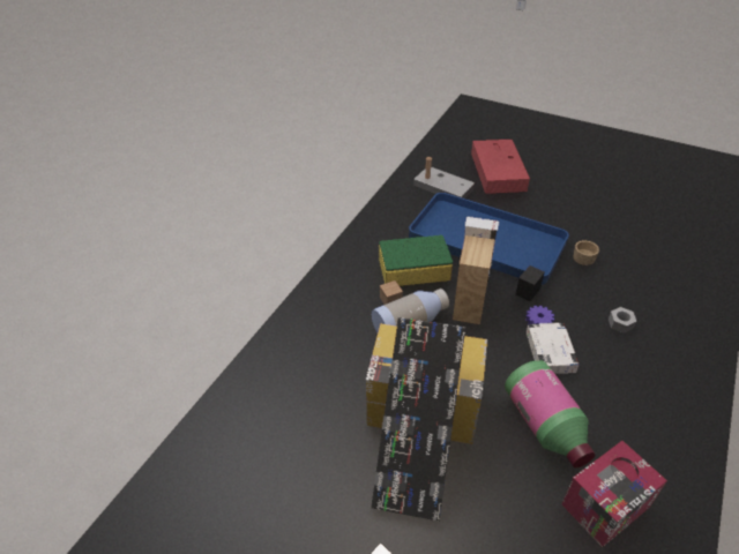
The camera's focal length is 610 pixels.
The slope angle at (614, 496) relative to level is 0°.
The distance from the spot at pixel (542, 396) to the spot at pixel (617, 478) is 0.124 m.
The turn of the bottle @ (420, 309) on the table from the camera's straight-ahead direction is 61°.
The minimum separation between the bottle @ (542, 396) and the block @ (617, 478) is 0.012 m.
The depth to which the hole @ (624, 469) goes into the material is 0.007 m.
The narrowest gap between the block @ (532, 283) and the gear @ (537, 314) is 0.018 m.
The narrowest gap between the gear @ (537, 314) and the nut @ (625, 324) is 0.083 m.
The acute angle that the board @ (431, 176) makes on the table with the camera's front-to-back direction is 55°.
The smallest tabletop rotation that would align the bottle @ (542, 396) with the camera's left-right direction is 70°.
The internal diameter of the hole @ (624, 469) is 0.030 m.
